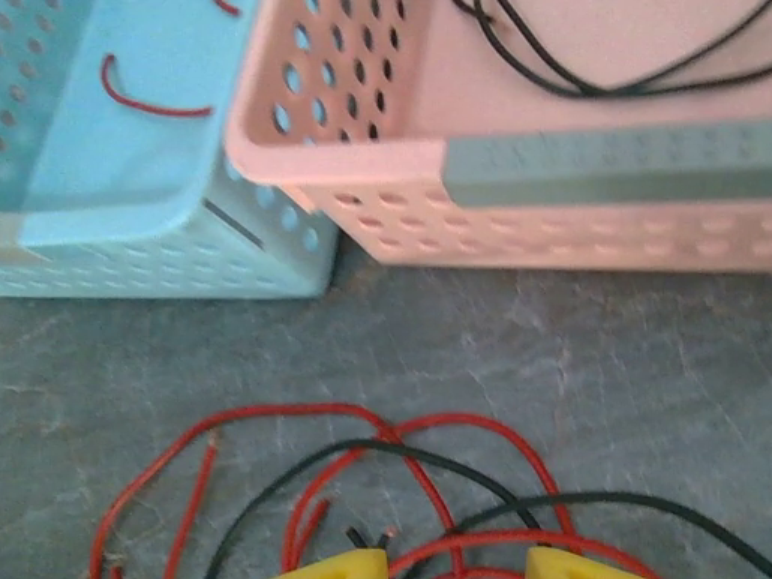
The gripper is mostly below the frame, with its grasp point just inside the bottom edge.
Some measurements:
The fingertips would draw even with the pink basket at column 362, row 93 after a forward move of 6.4 inches.
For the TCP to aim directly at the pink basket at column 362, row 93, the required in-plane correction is 1.4 inches to the left and 2.6 inches up.
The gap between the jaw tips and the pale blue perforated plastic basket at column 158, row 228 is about 4.7 inches.
